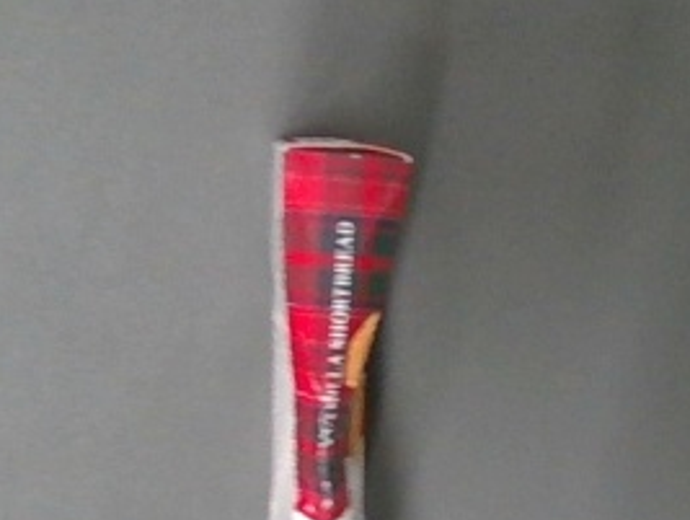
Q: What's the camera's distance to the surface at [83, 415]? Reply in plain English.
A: The z-distance from the camera to the surface at [83, 415] is 41.7 centimetres.
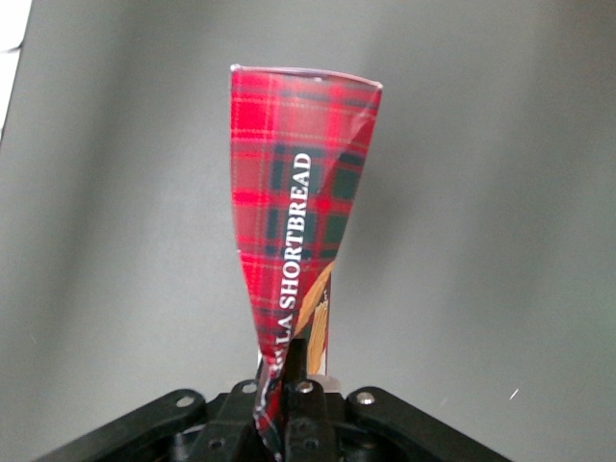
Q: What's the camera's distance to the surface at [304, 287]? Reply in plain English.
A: The z-distance from the camera to the surface at [304, 287] is 11.2 centimetres.
